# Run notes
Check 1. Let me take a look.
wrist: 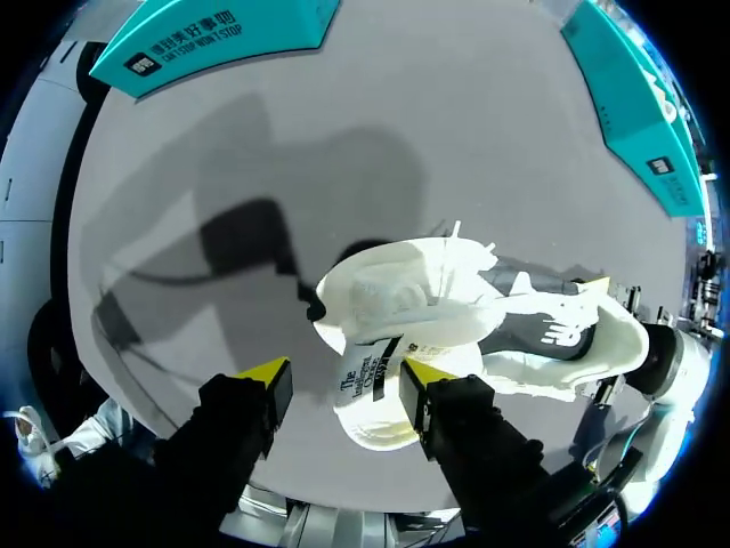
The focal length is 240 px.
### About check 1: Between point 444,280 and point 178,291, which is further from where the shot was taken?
point 178,291

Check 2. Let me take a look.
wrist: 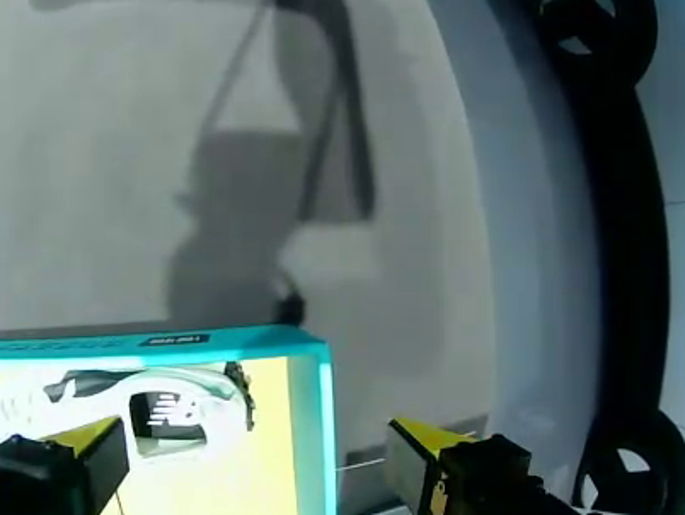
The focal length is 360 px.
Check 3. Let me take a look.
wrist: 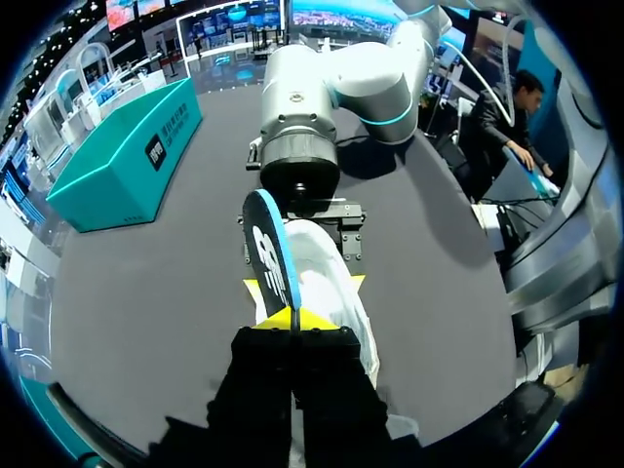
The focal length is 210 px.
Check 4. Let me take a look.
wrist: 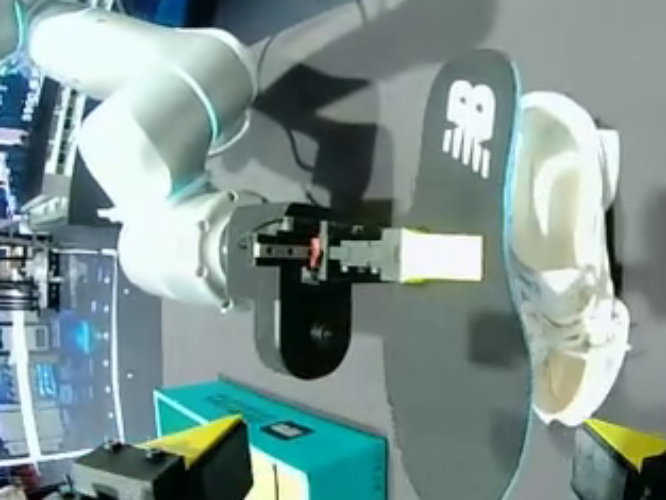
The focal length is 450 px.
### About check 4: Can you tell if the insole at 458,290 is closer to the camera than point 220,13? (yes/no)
yes

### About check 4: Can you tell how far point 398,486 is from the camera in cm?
50.4 centimetres

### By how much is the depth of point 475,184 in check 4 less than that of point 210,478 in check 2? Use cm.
9.9 centimetres

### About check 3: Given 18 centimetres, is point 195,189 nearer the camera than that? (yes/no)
no

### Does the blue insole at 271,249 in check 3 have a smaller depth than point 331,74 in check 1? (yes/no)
yes

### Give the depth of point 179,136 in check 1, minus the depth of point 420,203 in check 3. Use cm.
-11.2 centimetres

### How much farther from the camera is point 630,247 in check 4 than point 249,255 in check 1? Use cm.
13.0 centimetres

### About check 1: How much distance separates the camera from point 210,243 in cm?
21.4 centimetres

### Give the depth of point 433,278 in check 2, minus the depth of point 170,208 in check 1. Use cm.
21.2 centimetres

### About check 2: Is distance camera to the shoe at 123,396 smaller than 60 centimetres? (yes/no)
yes

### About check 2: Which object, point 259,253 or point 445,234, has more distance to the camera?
point 445,234

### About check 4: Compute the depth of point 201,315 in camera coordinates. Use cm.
83.0 centimetres

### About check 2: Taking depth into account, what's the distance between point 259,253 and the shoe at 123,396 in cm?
19.5 centimetres

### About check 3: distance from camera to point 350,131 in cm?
42.6 centimetres

